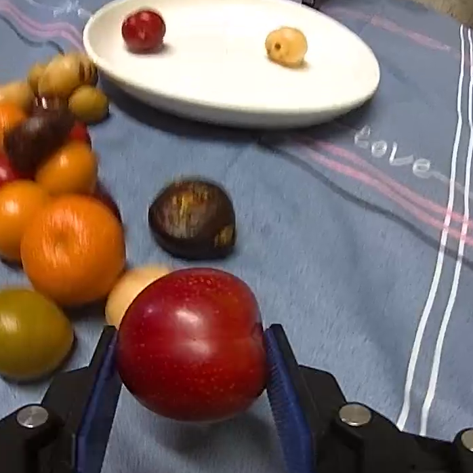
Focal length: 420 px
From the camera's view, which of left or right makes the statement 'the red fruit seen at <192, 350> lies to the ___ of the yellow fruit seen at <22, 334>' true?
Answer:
right
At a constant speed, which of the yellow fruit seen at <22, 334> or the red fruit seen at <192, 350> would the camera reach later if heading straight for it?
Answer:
the yellow fruit
